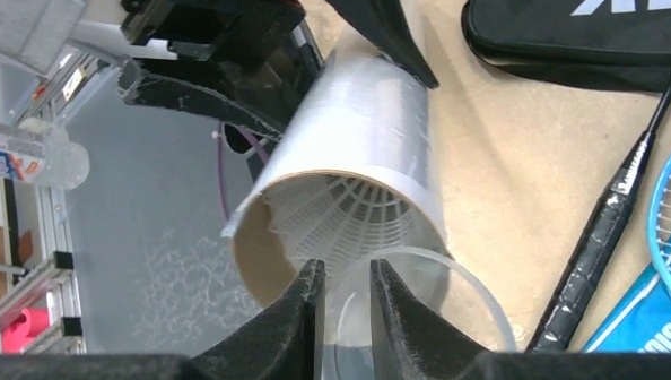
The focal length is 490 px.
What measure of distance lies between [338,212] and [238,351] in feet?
0.432

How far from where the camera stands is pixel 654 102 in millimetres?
354

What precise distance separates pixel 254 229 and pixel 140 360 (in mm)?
137

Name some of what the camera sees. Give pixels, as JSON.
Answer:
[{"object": "clear cap", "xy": [465, 308]}]

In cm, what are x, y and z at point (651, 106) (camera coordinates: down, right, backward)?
(-6.1, 23.3, -35.5)

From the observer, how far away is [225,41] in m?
0.253

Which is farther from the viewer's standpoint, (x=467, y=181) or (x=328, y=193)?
(x=467, y=181)

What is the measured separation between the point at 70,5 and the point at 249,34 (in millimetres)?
113

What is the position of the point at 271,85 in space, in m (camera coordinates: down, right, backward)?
(-0.059, -0.036, -0.283)

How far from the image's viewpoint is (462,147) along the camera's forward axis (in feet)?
1.432

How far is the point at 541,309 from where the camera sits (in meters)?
0.369

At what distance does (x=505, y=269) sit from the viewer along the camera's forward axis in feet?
1.287

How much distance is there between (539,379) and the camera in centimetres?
3.2

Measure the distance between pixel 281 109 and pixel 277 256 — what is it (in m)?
0.114

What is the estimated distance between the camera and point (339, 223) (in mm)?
206

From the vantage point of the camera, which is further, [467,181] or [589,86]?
[467,181]

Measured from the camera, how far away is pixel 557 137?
1.279 ft

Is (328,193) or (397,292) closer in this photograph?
(397,292)
